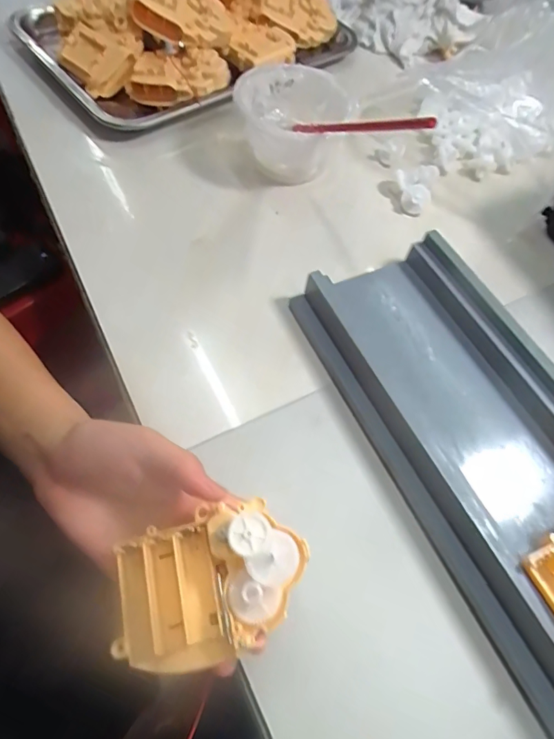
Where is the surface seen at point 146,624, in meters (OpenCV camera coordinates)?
(-0.068, 0.133, 0.238)

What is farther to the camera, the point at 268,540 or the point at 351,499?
the point at 351,499

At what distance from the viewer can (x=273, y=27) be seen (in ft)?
1.704

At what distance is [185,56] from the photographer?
47.9cm

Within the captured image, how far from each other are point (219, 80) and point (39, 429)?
40.3 cm

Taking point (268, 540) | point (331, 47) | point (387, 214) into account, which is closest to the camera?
point (268, 540)

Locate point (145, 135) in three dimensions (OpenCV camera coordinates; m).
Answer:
(-0.133, -0.237, 0.460)

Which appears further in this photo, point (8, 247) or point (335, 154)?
point (8, 247)

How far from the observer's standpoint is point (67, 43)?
47.7cm

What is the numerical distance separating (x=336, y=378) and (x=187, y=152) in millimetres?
282

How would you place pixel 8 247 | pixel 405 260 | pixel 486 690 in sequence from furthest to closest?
pixel 8 247 > pixel 405 260 > pixel 486 690

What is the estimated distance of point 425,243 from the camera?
0.382m

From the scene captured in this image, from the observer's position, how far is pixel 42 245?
0.724 m

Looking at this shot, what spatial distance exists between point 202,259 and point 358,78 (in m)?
0.354

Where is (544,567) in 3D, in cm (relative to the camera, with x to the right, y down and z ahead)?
(15.1, 11.2, 25.8)

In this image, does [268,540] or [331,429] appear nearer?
[268,540]

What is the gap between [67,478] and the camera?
260 millimetres

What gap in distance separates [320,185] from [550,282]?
239 mm

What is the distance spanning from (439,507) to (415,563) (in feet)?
0.130

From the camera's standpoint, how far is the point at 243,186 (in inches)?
17.31

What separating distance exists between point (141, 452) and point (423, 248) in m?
0.282

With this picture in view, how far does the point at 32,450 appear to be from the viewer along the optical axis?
0.276 m

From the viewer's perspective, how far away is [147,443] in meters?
0.248
